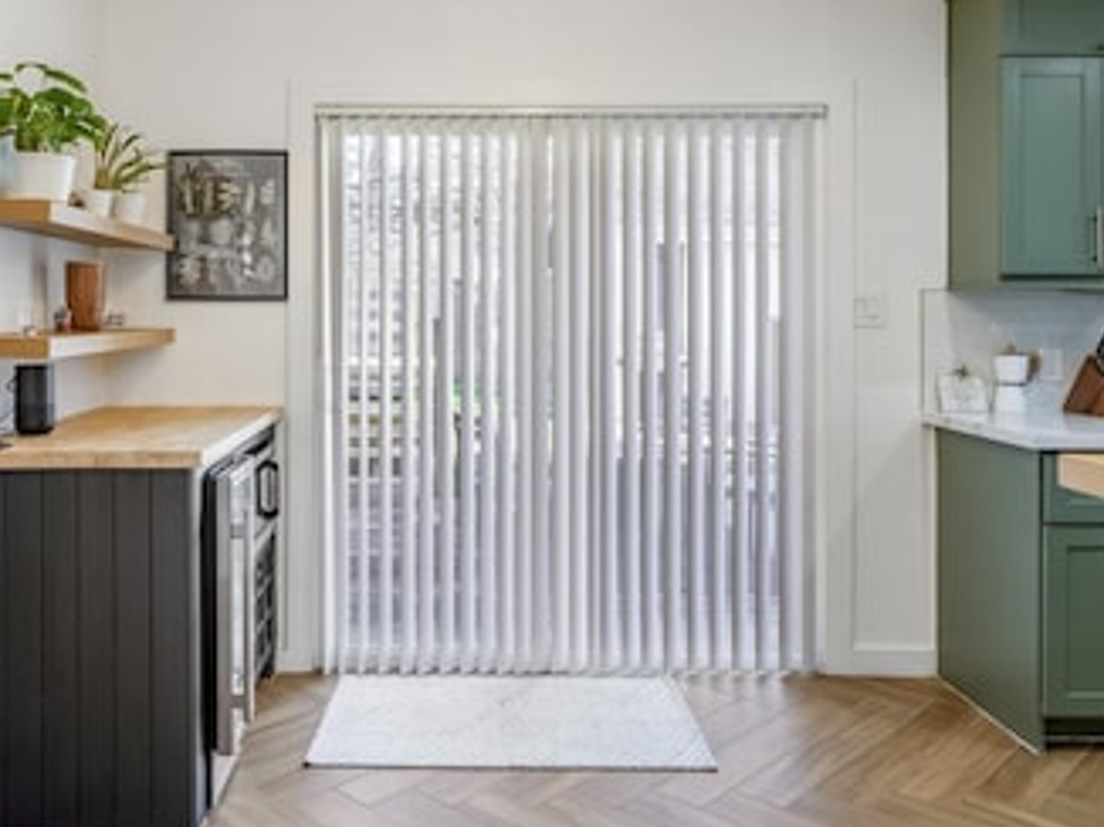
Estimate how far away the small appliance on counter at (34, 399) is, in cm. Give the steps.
Opposite edges: (32, 362), (34, 436)
Actual size ≈ 20.0 cm
Size in the image = √((34 - 32)² + (436 - 362)²) = 74 px
Focal length ≈ 1030 px
Depth = focal length × actual size / size in the image = 1030 × 20.0 / 74 = 278.4 cm
